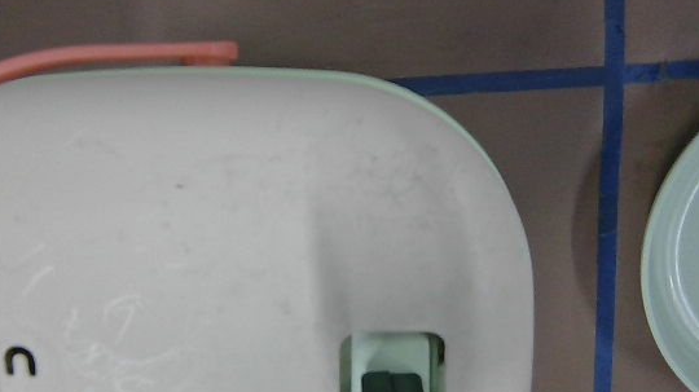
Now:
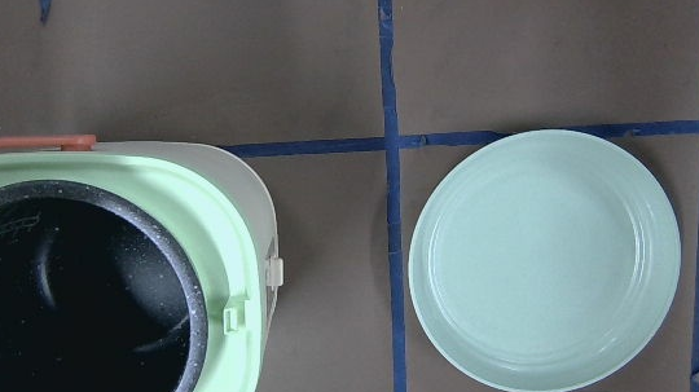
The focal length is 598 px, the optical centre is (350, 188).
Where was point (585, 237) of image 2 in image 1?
out of view
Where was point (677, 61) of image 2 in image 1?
out of view
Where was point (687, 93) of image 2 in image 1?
out of view
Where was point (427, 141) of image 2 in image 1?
[667, 73]
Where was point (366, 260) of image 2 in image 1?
[566, 244]
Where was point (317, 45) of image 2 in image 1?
out of view
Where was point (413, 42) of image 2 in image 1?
out of view
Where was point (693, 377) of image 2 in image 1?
out of view
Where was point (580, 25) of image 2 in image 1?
out of view
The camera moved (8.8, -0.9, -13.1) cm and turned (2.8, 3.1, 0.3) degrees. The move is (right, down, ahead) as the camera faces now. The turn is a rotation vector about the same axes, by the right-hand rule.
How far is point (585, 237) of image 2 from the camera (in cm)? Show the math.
In image 1: out of view, so can't triangulate
Depth by eye ≈ 45.4 cm
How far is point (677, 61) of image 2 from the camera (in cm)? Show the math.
In image 1: out of view, so can't triangulate
Depth by eye ≈ 44.1 cm
